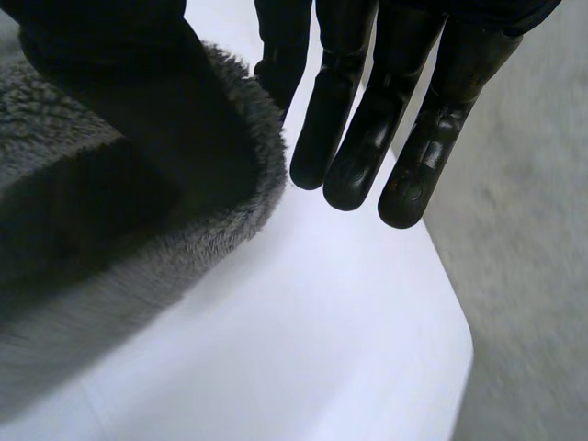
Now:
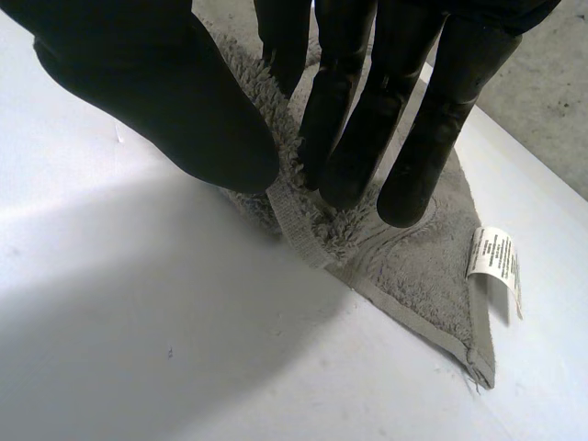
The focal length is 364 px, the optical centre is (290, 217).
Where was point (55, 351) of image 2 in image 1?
out of view
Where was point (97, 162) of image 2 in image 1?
out of view
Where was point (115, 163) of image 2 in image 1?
out of view
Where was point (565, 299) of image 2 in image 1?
[267, 271]
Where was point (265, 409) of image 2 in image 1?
out of view
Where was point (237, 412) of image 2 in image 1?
out of view
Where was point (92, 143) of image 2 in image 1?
out of view
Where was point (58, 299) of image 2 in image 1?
out of view
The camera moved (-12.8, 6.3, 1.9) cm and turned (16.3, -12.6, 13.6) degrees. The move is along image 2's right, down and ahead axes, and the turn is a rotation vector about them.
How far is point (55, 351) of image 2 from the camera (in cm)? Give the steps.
Match in image 1: out of view, so can't triangulate
Depth ≈ 9.4 cm
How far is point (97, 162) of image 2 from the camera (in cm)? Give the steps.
Match in image 1: out of view, so can't triangulate
Depth ≈ 13.8 cm
